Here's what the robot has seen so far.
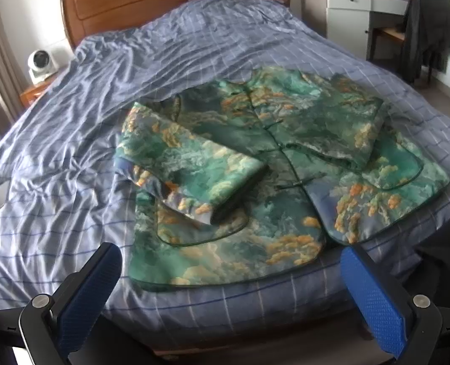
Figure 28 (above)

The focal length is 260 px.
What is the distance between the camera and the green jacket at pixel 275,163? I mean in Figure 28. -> 44 cm
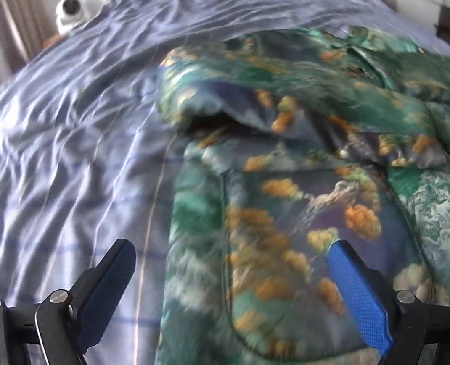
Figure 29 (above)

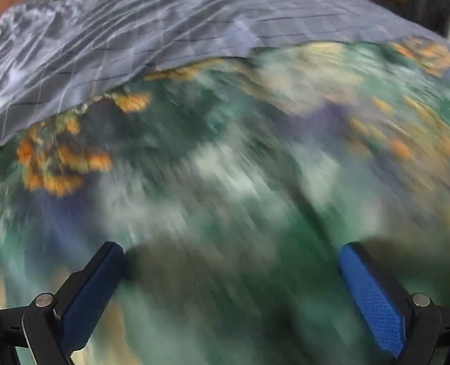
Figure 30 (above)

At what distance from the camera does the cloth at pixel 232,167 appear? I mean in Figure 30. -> 13 cm
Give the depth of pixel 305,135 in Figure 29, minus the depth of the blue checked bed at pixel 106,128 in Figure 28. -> -44 cm
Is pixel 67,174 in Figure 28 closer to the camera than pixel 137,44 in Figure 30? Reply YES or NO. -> NO
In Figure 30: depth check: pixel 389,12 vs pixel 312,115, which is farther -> Pixel 389,12
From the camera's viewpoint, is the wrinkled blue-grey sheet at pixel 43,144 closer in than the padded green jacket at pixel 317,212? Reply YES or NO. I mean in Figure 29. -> NO
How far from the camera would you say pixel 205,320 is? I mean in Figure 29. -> 13 cm
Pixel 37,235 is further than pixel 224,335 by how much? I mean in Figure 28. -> 6 cm
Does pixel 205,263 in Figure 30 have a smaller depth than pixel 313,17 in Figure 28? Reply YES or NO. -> YES
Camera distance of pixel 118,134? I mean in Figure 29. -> 29 cm
